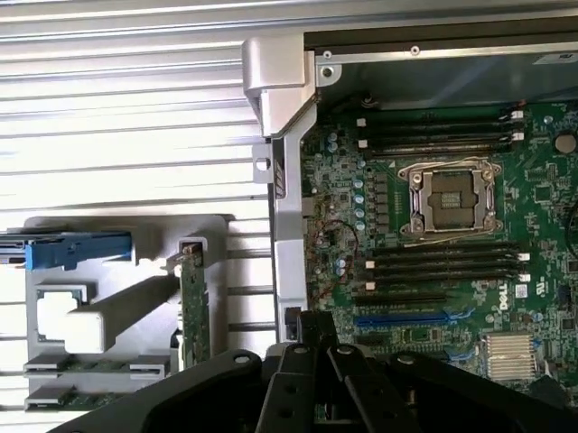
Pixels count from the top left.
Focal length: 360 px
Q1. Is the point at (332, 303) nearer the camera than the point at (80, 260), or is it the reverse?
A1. point at (80, 260)

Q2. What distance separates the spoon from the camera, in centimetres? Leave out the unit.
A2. Spoon not visible

